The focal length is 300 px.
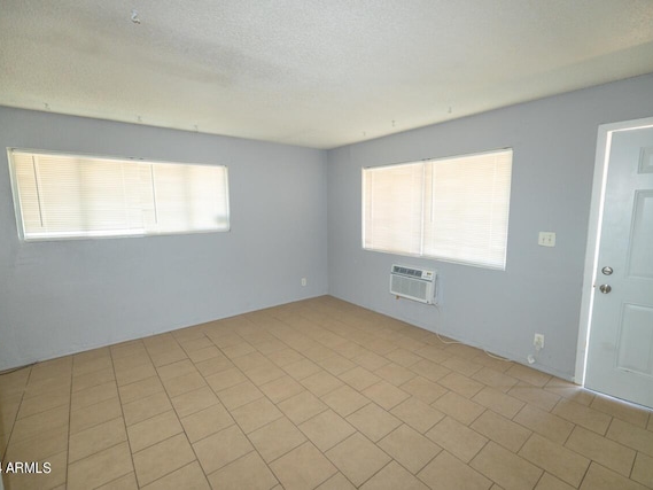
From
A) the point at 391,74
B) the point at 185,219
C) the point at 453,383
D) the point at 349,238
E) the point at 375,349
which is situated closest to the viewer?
the point at 391,74

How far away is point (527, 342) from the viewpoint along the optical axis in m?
2.75

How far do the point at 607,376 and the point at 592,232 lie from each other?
118 centimetres

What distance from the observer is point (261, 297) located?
4.50 metres

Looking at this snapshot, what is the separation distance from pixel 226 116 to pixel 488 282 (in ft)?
10.5

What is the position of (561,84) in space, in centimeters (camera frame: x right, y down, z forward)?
(182, -124, 222)

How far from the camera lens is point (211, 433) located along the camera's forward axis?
208cm

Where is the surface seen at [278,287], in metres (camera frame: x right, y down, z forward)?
(-0.75, 0.67, 4.67)

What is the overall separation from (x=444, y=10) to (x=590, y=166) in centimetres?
186

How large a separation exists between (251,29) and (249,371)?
269cm

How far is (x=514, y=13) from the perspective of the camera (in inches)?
55.6

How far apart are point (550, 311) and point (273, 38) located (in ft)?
10.00

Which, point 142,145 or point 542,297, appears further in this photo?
point 142,145

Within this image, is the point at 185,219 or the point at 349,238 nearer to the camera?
the point at 185,219

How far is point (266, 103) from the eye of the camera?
2688 mm

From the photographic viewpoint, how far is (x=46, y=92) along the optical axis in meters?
2.44

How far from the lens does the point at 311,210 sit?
4.91 metres

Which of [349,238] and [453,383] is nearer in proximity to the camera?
[453,383]

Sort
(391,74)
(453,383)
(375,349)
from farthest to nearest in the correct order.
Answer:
(375,349)
(453,383)
(391,74)

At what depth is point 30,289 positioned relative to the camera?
301cm

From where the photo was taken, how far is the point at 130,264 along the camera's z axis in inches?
138

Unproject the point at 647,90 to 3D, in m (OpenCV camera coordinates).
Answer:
(2.30, -1.11, 2.03)

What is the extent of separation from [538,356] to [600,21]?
2569mm
